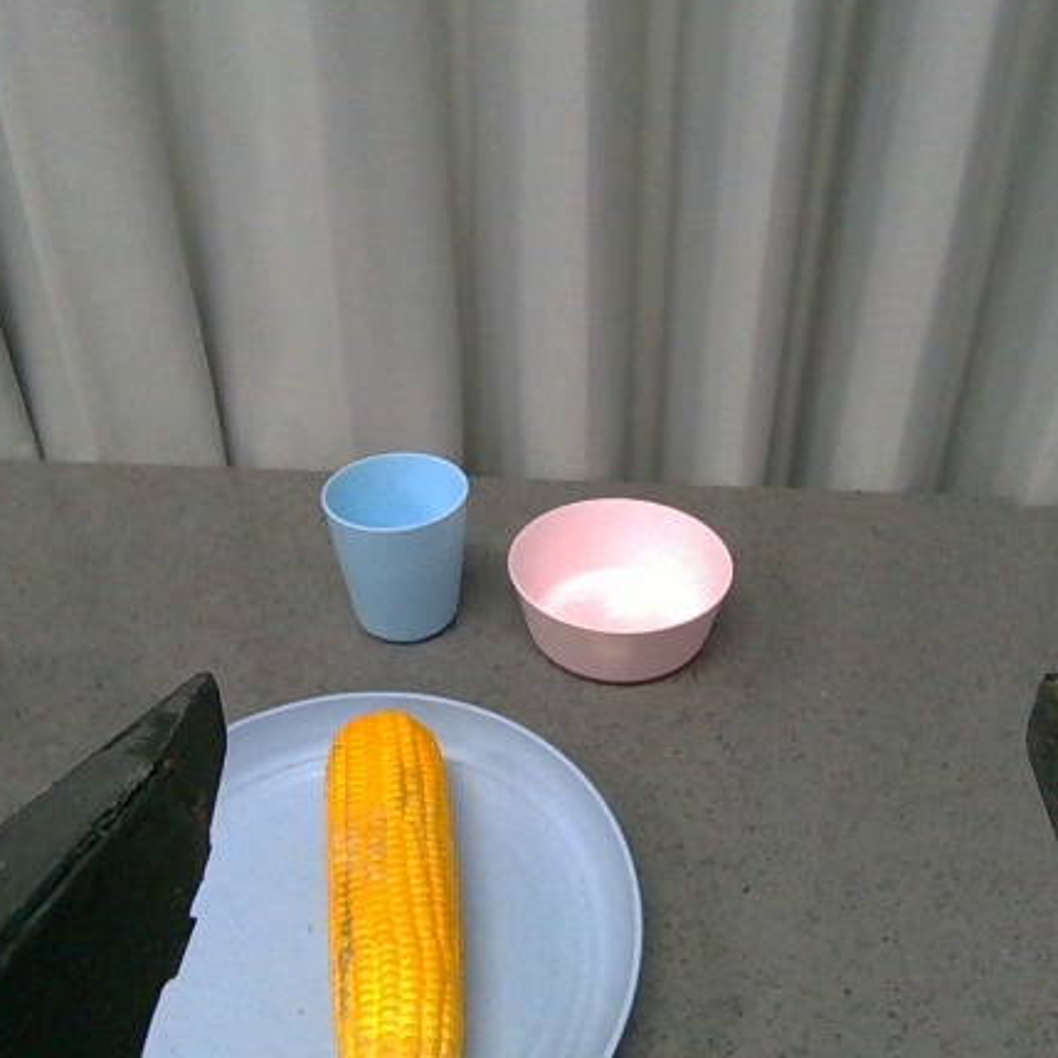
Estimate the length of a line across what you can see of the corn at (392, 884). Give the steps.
Actual span ≈ 4.8 cm
Edges: (325, 886), (458, 883)
Apparent span = √((458 − 325)² + (886 − 883)²) = 133 px
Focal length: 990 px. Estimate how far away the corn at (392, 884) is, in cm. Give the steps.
Depth = focal length × actual span / apparent span = 990 × 4.8 / 133 = 35.7 cm
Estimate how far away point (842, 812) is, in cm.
43.1
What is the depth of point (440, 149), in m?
0.601
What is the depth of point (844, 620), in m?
0.548
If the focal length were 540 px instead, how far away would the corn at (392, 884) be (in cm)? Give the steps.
Depth = focal length × actual span / apparent span = 540 × 4.8 / 133 = 19.5 cm
